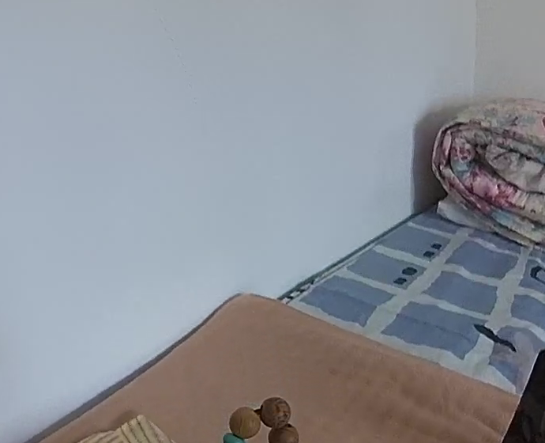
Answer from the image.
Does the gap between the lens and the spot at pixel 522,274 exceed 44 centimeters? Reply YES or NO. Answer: YES.
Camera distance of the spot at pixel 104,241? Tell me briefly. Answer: It's roughly 47.1 centimeters from the lens.
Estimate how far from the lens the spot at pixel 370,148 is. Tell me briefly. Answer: I'd estimate 91.7 centimeters.
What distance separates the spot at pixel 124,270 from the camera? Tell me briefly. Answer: That's 49.7 centimeters.
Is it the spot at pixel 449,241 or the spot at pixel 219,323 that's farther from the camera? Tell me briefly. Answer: The spot at pixel 449,241, it's more distant.
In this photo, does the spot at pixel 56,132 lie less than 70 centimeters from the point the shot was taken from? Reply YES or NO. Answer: YES.
